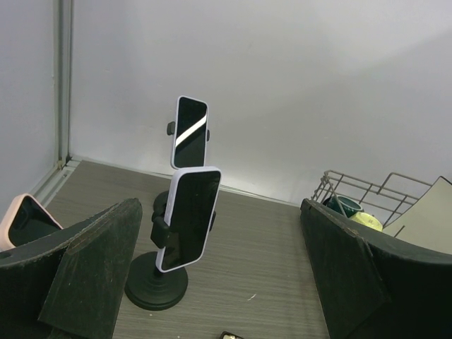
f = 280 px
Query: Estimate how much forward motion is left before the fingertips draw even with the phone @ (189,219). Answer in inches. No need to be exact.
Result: Looks like 4 in.
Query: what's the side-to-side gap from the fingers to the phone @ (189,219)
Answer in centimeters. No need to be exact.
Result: 4 cm left.
